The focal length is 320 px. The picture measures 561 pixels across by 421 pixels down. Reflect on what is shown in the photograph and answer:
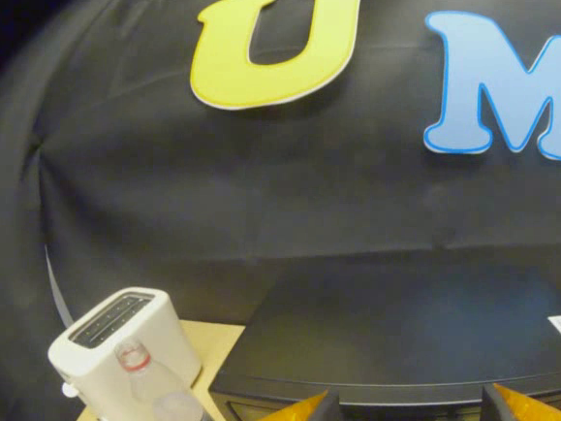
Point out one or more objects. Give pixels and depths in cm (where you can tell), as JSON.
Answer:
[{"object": "electric oven", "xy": [411, 338], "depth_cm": 21.4}, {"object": "white toaster", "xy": [94, 381]}]

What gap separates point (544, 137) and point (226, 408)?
2.013 feet

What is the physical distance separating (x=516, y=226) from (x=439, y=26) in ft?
1.409

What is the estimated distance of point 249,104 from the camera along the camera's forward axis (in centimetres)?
50.9

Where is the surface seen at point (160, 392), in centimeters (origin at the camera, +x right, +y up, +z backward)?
(-12.7, -16.6, -22.1)

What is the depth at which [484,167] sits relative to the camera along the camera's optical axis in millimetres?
420

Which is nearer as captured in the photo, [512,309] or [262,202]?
[512,309]

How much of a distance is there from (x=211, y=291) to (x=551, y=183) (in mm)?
697

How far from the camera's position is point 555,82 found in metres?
0.343

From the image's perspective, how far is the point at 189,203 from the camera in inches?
22.99

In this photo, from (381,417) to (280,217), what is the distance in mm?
414

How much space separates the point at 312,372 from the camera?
19.7cm

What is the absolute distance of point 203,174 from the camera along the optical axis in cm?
56.3

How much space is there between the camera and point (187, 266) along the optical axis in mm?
623

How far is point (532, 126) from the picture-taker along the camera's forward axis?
14.97 inches

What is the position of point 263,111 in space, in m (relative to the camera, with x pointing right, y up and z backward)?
(-0.042, 0.189, -0.510)

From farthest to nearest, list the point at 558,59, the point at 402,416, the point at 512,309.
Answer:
1. the point at 558,59
2. the point at 512,309
3. the point at 402,416

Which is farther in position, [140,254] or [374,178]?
[140,254]
